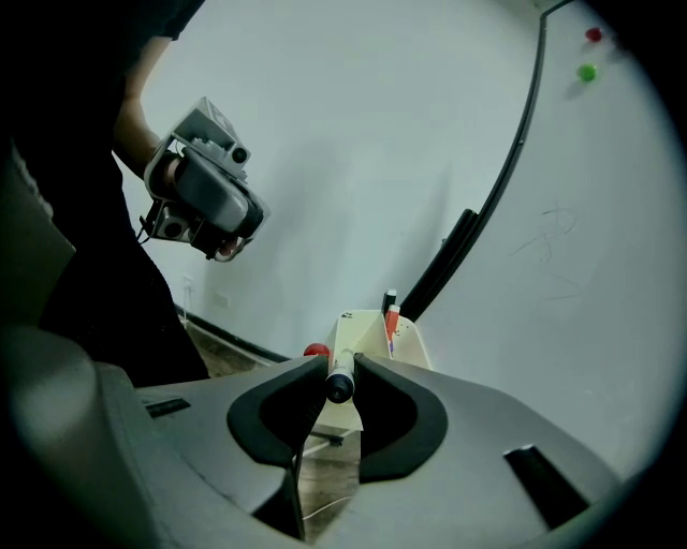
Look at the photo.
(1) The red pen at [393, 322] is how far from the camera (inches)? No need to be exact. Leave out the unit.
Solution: 7
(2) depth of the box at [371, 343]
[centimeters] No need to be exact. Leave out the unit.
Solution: 19
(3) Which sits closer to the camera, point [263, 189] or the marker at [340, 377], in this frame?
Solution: marker at [340, 377]
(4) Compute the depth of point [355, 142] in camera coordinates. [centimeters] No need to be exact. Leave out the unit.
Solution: 48
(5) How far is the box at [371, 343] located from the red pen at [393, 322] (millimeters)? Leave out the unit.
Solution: 40
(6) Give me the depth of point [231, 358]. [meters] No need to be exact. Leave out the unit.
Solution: 0.79
